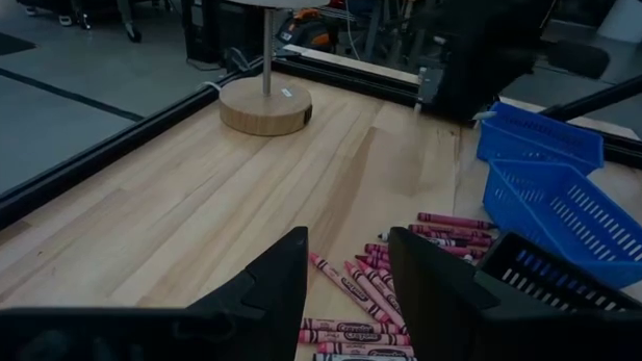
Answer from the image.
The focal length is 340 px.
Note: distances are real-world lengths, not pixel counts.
> distance the point at (460, 131) and the point at (422, 110)
Round it.
About 3 inches.
> Roughly how much farther back than the point at (58, 188) is the point at (345, 86)? Round it.
Roughly 12 inches.
> If I'm looking through this camera, how far away is the point at (124, 71)? Round it.
Close to 101 inches.
> Please identify which of the point at (389, 36) and the point at (422, 110) is nearest the camera.
The point at (422, 110) sits closer.
> camera to the point at (460, 131) distance pls
Round it.
Looks like 22 inches.
